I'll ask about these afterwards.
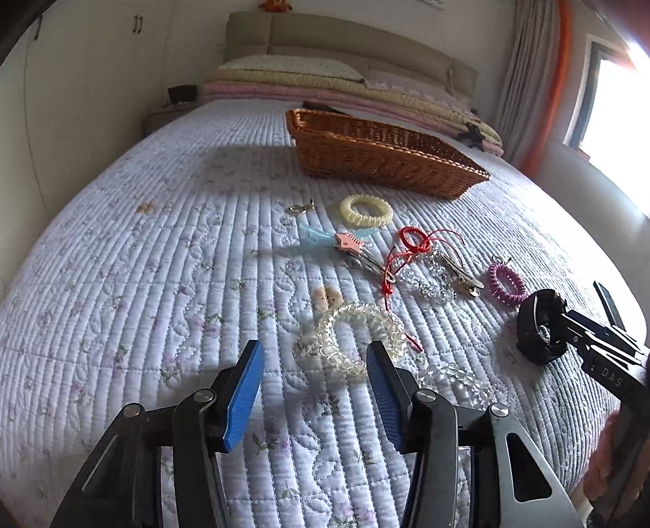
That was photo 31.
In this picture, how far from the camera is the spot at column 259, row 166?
roughly 30.9 centimeters
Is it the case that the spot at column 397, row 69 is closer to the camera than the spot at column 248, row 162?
no
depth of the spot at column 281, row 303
roughly 15.5 centimeters
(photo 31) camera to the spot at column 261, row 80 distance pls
roughly 91.7 centimeters
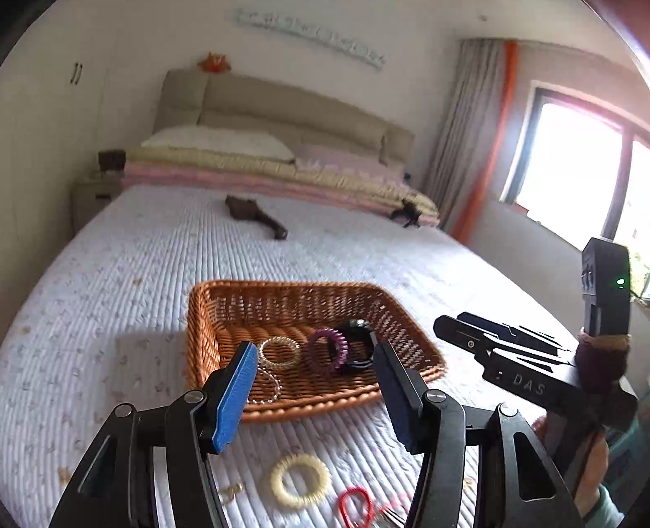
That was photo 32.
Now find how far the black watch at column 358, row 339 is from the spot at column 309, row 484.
roughly 18.1 centimeters
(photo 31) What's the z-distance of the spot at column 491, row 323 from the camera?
roughly 17.6 centimeters
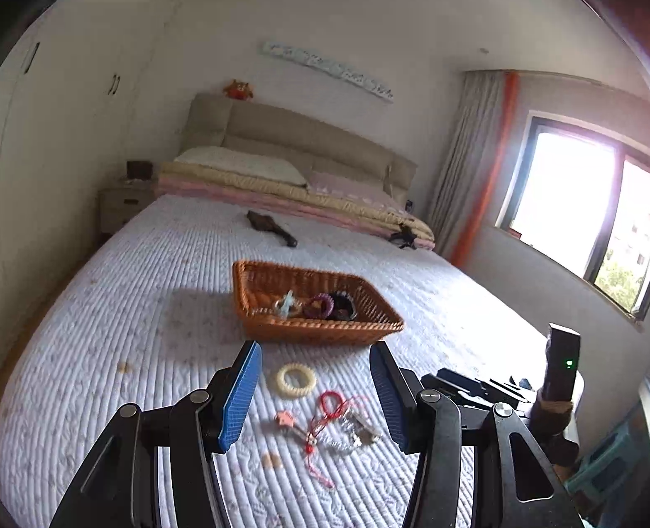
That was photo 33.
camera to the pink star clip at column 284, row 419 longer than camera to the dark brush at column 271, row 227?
no
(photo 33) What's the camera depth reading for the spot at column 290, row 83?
roughly 159.6 centimeters
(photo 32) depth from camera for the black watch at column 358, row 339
roughly 30.5 centimeters
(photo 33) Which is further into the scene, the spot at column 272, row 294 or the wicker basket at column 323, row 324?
the spot at column 272, row 294
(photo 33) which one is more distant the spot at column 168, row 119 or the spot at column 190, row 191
the spot at column 168, row 119
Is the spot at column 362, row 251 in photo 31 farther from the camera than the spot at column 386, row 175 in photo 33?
no
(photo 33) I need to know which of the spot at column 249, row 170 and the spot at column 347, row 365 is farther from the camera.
the spot at column 249, row 170
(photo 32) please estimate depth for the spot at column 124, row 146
roughly 120.5 centimeters
